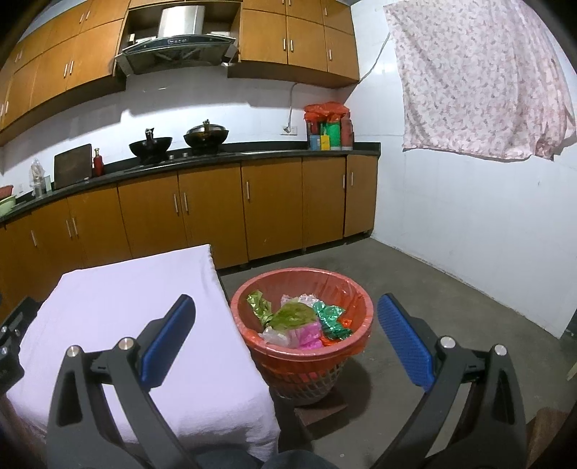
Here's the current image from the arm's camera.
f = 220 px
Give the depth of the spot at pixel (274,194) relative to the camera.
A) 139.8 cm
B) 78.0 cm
A
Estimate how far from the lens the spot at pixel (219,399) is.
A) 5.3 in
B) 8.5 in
B
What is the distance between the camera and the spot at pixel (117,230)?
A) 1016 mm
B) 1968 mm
A
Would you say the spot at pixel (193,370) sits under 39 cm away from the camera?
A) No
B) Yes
B
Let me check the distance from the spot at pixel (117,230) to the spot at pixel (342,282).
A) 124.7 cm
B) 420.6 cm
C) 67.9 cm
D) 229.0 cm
A
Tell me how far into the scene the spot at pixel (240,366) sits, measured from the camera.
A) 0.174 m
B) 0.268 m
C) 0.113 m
B
